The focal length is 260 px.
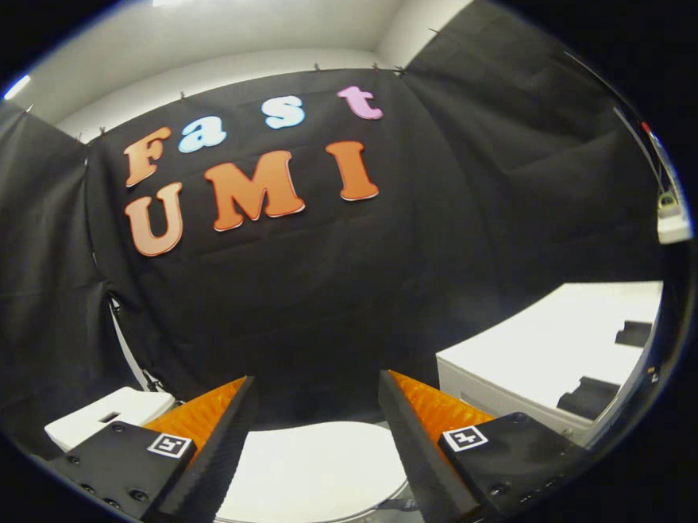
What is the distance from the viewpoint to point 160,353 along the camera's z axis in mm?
979

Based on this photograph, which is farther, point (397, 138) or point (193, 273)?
point (397, 138)

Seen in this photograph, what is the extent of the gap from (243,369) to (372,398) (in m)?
0.621

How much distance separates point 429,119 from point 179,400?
2217 millimetres

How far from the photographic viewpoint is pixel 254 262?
0.975 metres

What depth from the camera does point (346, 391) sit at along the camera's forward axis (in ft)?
3.439

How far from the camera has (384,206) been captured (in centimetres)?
108.4

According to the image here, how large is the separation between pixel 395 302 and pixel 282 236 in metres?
0.560

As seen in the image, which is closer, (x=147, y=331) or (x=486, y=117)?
(x=147, y=331)

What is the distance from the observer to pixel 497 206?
1.152 meters

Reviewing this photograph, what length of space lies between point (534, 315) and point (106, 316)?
163.0 cm

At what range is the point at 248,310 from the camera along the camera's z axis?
38.42 inches

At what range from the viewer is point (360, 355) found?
3.449 ft

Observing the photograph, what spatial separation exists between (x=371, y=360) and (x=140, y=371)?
48.21 inches

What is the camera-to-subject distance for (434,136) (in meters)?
1.147

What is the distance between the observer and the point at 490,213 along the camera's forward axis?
3.792 ft

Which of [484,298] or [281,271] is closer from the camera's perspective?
[281,271]

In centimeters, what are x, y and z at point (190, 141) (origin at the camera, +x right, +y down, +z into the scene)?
(-71.2, -66.3, 92.7)

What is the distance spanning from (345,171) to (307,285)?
0.571 m

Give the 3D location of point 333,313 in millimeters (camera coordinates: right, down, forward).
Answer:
(-58, 242, 1030)

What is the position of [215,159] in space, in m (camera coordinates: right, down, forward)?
(-0.564, -0.523, 0.951)
